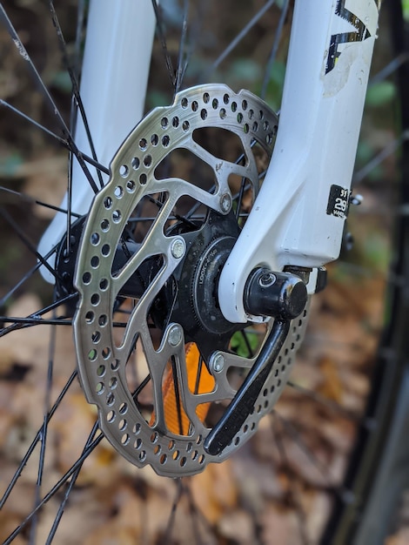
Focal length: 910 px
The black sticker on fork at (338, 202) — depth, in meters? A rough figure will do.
Approximately 0.39 m.
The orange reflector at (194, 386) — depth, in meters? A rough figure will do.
Approximately 0.40 m.
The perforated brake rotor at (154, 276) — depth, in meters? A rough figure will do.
Approximately 0.37 m.
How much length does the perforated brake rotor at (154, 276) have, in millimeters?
Maybe 154 mm.
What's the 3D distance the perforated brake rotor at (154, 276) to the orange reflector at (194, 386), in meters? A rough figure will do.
Estimated: 0.06 m.
